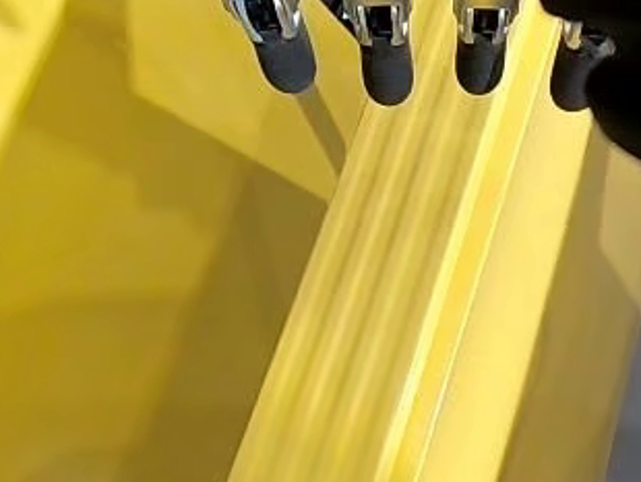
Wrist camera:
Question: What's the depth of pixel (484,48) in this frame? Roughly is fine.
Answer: 162 millimetres

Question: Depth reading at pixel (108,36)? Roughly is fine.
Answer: 498 millimetres

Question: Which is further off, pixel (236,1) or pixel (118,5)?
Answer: Pixel (118,5)

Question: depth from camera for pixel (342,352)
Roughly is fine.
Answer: 185 millimetres

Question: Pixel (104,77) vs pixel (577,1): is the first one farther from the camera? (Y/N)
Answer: Y

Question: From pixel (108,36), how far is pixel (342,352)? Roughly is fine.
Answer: 394 millimetres

